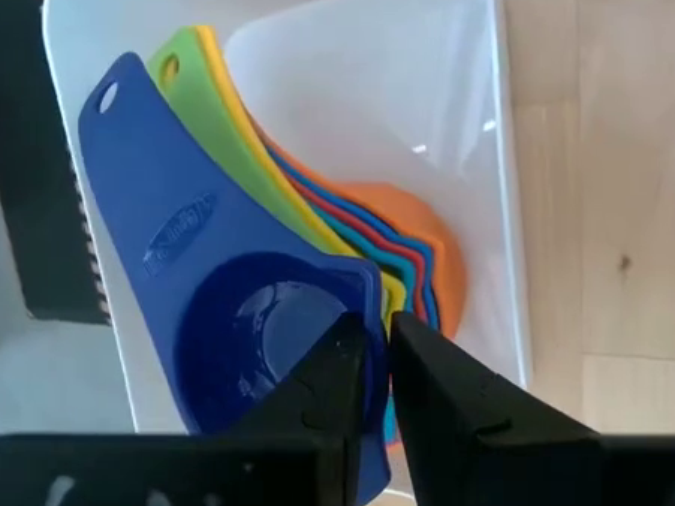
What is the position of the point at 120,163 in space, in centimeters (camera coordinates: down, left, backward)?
(-2.7, 6.6, -14.6)

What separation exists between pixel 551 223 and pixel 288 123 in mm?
114

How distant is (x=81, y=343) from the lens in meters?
1.641

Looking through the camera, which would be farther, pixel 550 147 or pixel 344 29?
pixel 344 29

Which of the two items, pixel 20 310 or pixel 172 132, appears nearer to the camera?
pixel 172 132

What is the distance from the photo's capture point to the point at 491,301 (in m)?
0.187

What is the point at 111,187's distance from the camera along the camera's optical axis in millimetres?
148

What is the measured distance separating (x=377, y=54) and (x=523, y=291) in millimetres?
105

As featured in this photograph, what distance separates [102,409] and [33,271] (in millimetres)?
523

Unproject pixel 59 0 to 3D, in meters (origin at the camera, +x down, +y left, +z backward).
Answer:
(-0.078, 0.086, -0.148)

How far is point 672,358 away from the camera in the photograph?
0.539ft

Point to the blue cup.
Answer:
(223, 315)

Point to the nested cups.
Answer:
(380, 262)

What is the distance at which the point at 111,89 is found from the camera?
0.471 feet

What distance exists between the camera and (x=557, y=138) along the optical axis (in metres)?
0.166

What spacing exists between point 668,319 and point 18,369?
7.192ft

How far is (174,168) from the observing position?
139mm

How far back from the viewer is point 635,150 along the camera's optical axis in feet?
0.513

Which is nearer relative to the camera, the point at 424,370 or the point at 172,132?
the point at 424,370
